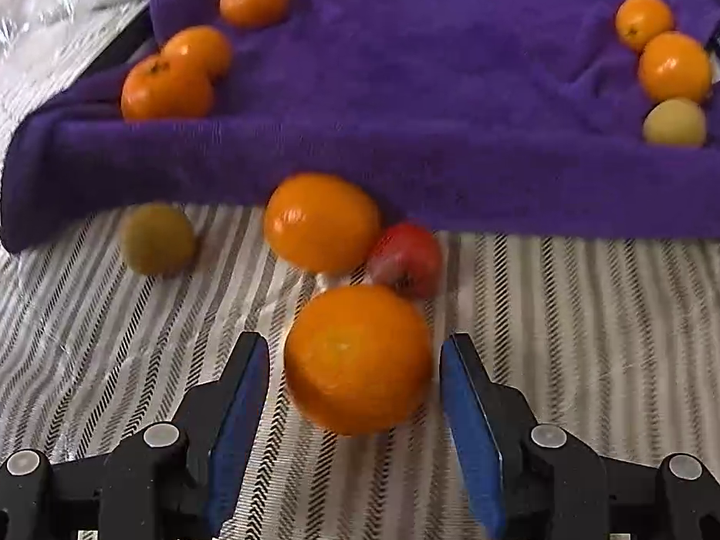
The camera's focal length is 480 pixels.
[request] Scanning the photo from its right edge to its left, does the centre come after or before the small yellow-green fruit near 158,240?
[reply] before
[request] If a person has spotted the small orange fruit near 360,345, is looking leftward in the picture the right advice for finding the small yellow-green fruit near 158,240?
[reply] yes
